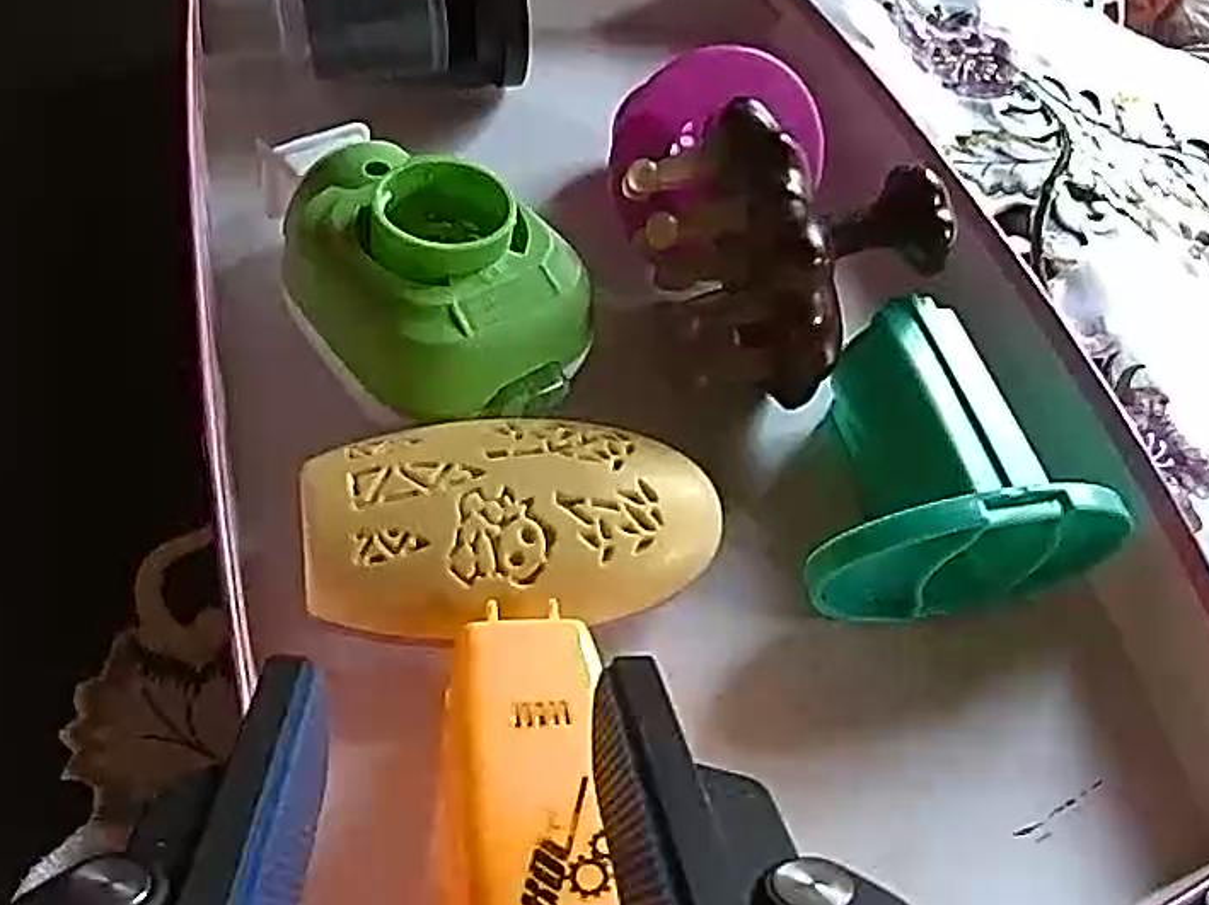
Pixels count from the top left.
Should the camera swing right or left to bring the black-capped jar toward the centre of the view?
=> Left
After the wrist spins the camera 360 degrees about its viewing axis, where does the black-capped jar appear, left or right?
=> Left
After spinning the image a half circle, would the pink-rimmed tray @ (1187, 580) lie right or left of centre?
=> Left
